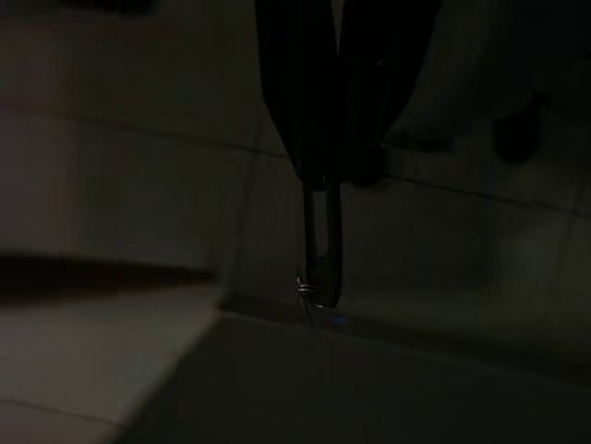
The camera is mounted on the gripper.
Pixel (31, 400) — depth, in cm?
81.9 centimetres

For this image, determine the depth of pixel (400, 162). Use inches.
25.1 inches

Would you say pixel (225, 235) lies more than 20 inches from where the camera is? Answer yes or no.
yes

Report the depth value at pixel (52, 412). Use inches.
32.0 inches

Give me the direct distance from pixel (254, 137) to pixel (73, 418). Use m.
0.738 metres

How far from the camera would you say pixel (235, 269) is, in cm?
68.9 centimetres

